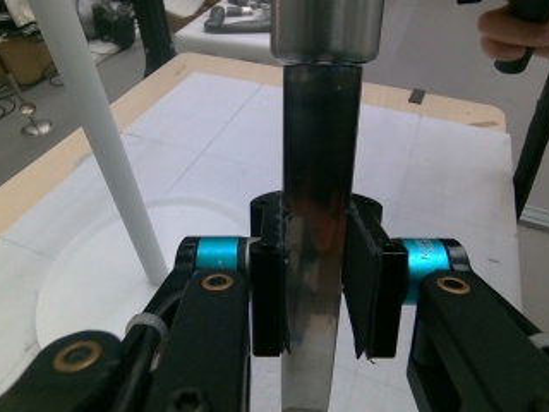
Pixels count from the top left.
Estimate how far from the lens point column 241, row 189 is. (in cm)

Roughly 43.8 cm from the viewpoint.

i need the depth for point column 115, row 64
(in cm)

Roughly 213.0 cm from the viewpoint.

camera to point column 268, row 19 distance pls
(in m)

Approximately 2.021 m.

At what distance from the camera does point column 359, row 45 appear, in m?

The depth is 0.071 m.

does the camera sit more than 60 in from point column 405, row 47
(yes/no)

Yes.

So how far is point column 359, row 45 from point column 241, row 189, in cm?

It comes to 37.1 cm.

